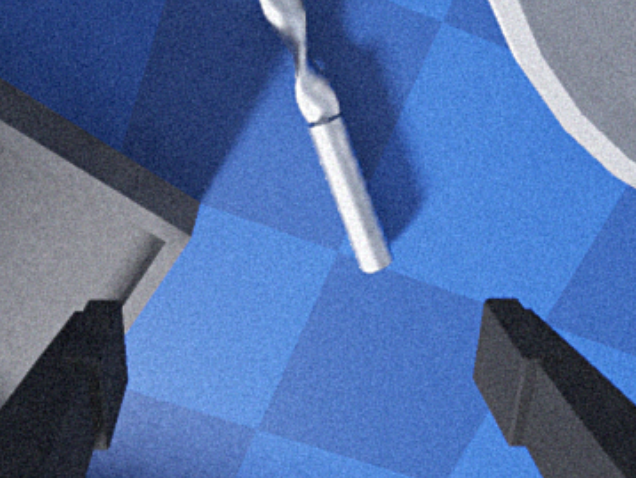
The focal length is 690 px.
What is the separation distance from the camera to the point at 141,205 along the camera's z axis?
0.127 metres

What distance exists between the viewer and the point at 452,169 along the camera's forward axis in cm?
14.9

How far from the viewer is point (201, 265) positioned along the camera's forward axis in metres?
0.153

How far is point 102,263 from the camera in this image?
0.148 metres

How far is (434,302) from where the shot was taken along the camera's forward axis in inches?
6.34

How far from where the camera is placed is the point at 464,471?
18.0cm

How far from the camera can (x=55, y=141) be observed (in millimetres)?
126

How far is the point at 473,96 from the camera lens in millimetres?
144
